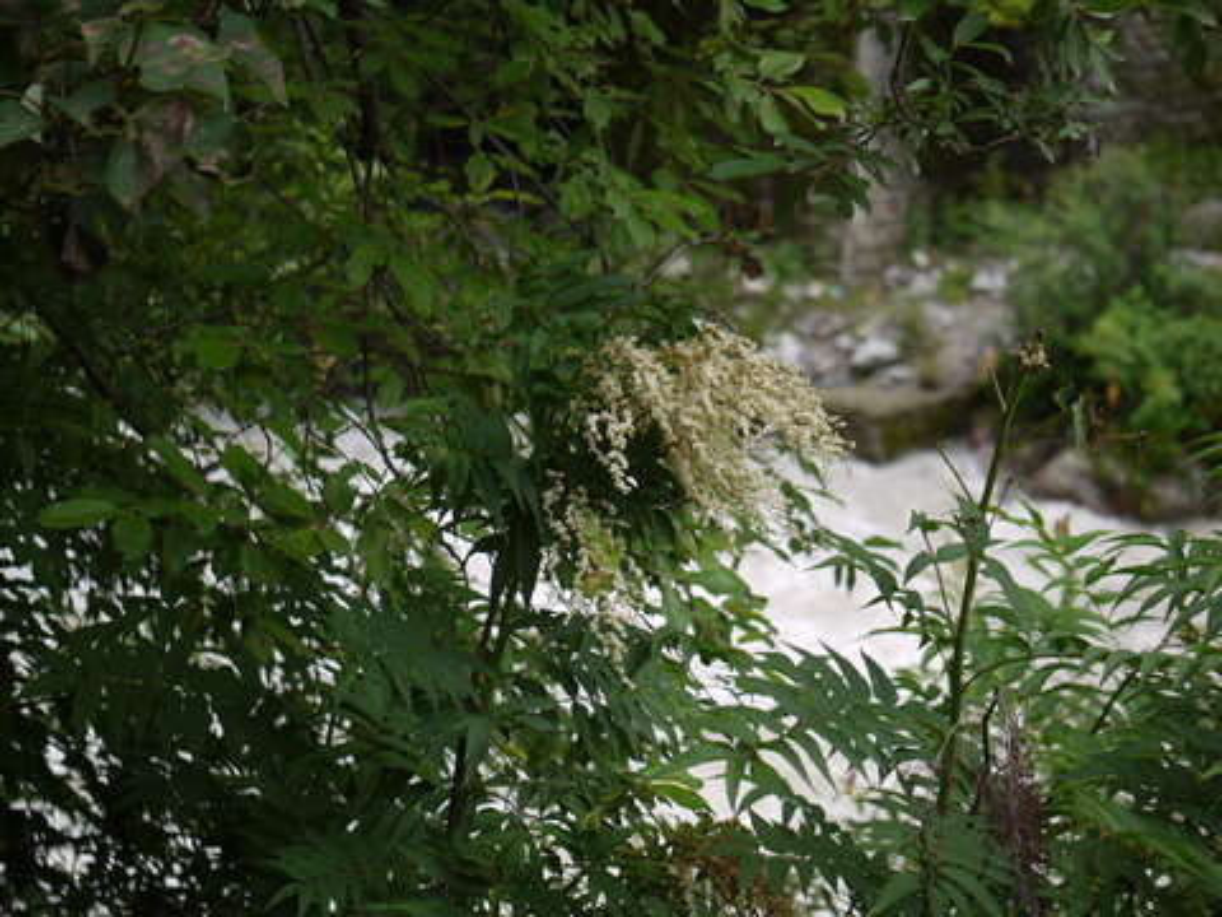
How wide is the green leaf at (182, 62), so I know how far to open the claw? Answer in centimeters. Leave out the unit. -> 5.2
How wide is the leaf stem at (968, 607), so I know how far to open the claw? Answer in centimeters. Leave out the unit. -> 1.0
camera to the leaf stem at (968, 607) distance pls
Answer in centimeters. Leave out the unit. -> 218.5
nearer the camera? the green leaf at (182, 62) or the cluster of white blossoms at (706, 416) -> green leaf
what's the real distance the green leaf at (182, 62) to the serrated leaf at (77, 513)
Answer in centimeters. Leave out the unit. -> 60.1
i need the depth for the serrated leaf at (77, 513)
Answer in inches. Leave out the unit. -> 81.5
